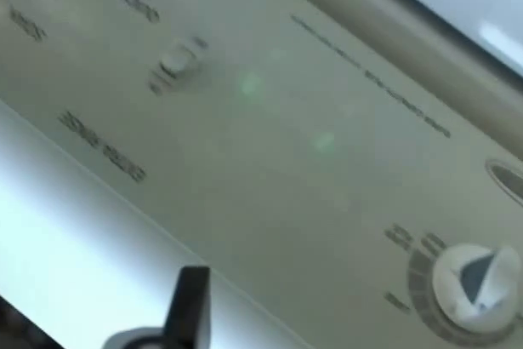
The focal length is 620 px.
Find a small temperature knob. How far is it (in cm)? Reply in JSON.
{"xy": [477, 272], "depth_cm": 26.0}
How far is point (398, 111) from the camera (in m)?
0.31
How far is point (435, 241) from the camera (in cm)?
28.4
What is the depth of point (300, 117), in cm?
29.6
